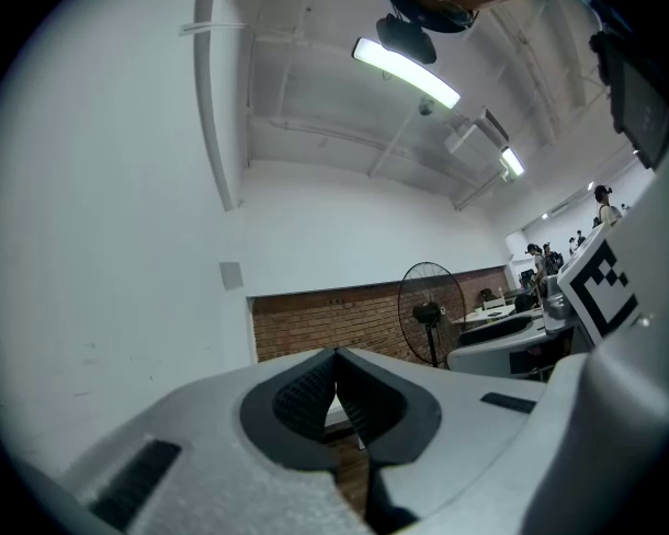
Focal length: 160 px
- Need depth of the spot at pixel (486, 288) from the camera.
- Somewhere near 8.4 ft.
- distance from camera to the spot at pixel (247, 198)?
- Roughly 5.1 ft.
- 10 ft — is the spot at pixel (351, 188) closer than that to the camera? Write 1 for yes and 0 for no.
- 1
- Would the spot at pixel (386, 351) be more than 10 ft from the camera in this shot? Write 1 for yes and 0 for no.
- 0
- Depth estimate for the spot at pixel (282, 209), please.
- It's about 5.4 ft away.
